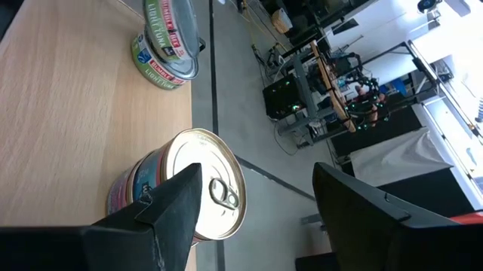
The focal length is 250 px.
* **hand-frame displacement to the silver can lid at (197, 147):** Left by 1.7 inches, down by 0.9 inches and forward by 3.1 inches
